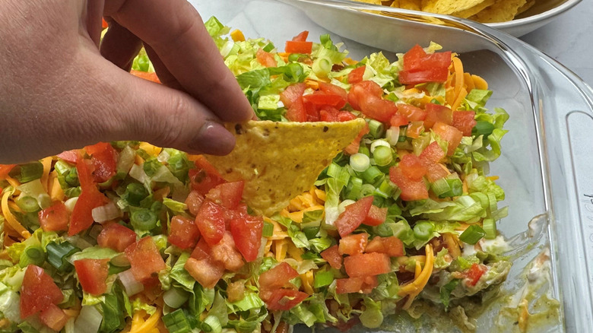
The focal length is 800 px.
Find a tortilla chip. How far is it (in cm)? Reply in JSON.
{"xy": [282, 158], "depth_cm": 28.2}
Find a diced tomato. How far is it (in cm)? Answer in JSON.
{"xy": [85, 200], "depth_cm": 28.2}
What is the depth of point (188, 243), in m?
0.278
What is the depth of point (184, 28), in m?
0.239
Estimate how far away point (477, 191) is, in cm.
32.3
